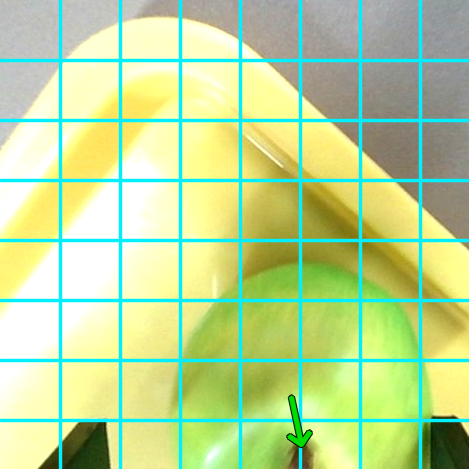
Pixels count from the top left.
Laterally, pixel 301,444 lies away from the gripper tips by 0.9 centimetres right.
